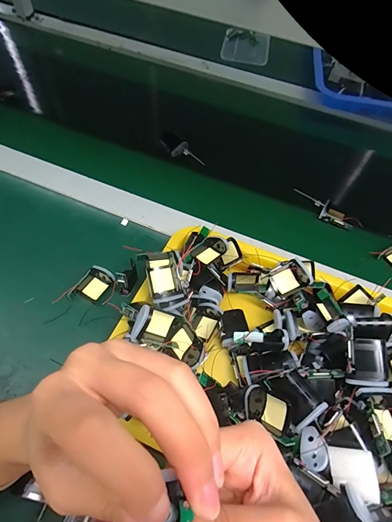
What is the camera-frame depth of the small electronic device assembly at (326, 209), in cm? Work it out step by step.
Edges: (294, 188), (350, 228)
True size across the view ≈ 11.1 cm
Apparent size = √((350 − 294)² + (228 − 188)²) = 69 px
Focal length ≈ 320 px
Distance = focal length × true size ÷ apparent size = 320 × 11.1 ÷ 69 = 51.5 cm
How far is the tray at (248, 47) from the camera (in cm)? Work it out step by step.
Edges: (222, 43), (269, 53)
True size across the view ≈ 11.8 cm
Apparent size = √((269 − 222)² + (53 − 43)²) = 48 px
Distance = focal length × true size ÷ apparent size = 320 × 11.8 ÷ 48 = 78.7 cm
